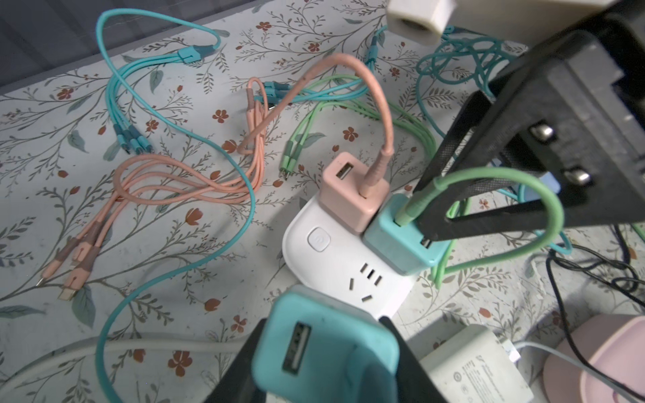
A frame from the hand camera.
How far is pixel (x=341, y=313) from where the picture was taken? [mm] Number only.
69
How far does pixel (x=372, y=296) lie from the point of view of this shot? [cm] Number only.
16
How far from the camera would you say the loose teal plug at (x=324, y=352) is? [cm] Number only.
7
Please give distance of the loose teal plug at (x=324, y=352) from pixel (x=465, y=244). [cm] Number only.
19
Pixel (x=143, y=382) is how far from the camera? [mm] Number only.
161
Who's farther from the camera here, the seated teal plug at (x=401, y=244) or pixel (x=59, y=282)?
pixel (x=59, y=282)
